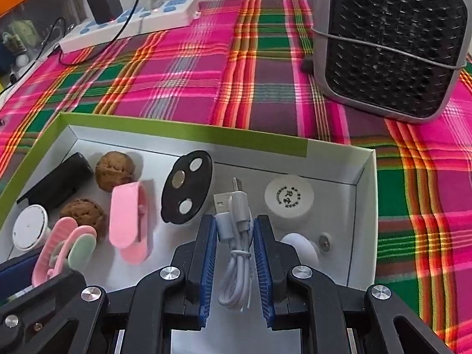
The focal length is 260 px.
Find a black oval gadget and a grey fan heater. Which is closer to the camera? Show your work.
Black oval gadget: at (187, 182), depth ~ 14.3 cm
Grey fan heater: at (394, 10), depth ~ 11.7 cm
Comparison: 11.7 < 14.3
Answer: grey fan heater
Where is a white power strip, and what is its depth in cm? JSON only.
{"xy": [178, 12], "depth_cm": 32.0}
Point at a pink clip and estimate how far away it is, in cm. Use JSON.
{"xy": [129, 203], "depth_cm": 13.9}
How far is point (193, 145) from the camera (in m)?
0.166
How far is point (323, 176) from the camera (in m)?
0.150
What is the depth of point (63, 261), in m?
0.104
